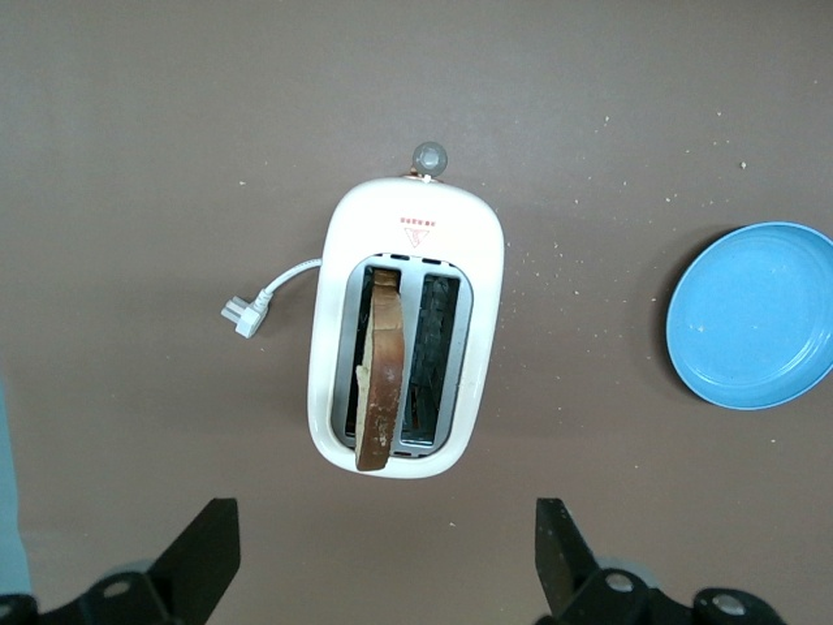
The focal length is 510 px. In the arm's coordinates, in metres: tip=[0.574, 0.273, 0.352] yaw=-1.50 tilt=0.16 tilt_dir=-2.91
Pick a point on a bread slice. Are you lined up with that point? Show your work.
Bread slice: pixel (383, 361)
Spot straight below the gripper: (395, 372)
Gap right in the image ~ -0.007 m
Gap up in the image ~ 0.006 m
Image right, in the arm's axes = (cos(yaw), sin(yaw)) = (cos(-1.50), sin(-1.50)) = (0.071, -0.997)
Image up, in the arm's axes = (-sin(yaw), cos(yaw)) = (0.997, 0.071)
Move = gap right * image right + gap up * image up = -0.007 * (0.071, -0.997) + 0.006 * (0.997, 0.071) = (0.005, 0.007) m
New position = tip + move = (0.574, 0.273) + (0.005, 0.007) = (0.579, 0.280) m
Distance to move = sqrt(0.005**2 + 0.007**2) = 0.009 m
Lined up (within 0.02 m)? 0.009 < 0.02, so yes
